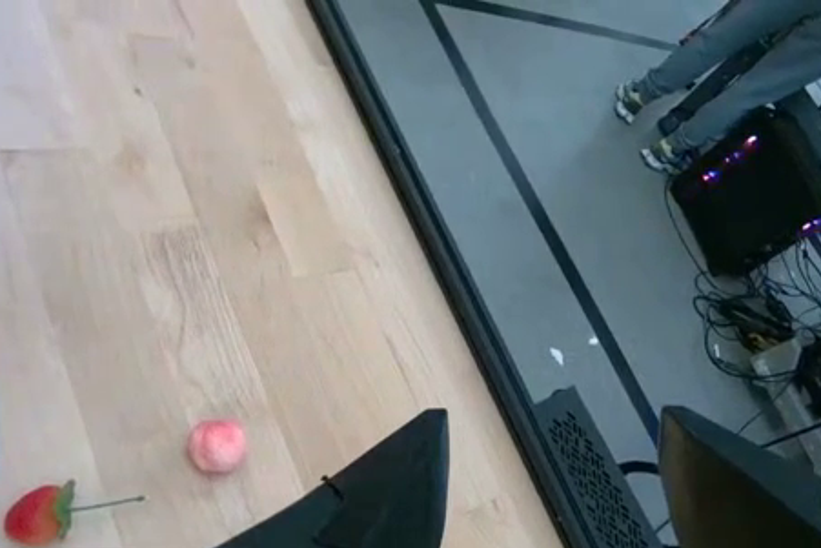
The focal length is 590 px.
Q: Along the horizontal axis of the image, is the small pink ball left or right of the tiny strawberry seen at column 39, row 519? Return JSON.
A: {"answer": "right"}
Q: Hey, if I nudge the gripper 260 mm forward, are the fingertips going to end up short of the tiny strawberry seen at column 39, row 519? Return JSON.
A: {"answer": false}
